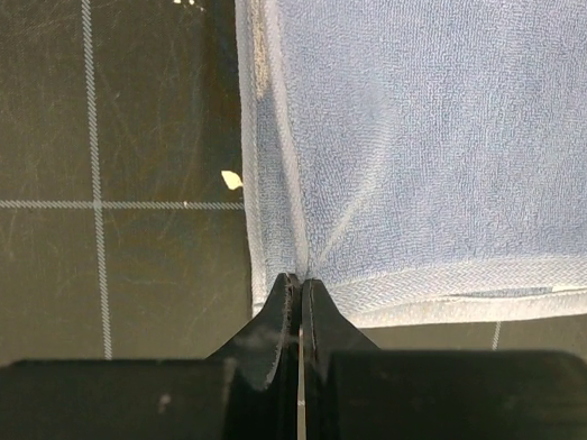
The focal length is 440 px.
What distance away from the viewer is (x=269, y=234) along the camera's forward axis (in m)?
0.20

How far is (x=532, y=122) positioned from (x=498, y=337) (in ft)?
0.40

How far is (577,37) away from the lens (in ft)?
0.67

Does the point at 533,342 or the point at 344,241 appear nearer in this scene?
the point at 344,241

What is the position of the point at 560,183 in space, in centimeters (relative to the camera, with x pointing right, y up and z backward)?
(13.6, 1.9, -21.9)

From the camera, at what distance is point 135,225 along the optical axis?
0.657 feet

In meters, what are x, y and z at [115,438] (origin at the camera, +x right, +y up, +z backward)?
(-0.012, -0.015, -0.030)

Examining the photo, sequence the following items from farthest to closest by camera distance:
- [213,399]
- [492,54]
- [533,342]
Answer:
1. [533,342]
2. [492,54]
3. [213,399]

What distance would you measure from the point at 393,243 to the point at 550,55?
4.61 inches

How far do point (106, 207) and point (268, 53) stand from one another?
3.80 inches

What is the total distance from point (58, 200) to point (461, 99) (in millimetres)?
186

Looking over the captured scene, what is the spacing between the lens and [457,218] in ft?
0.69

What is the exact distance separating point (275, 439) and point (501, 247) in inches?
7.65

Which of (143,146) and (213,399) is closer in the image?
(213,399)

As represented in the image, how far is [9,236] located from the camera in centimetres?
19.3

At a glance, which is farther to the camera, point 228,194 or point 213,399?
point 228,194

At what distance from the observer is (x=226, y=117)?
196mm

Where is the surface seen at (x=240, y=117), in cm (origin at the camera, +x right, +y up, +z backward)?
(-2.3, 4.5, -19.6)

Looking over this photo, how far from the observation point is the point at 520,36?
20.1 cm

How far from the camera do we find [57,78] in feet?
0.60

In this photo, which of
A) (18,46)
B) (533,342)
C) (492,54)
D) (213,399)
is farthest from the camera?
(533,342)

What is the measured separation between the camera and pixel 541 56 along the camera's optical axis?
20.5 centimetres

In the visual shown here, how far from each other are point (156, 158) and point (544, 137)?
7.31 inches
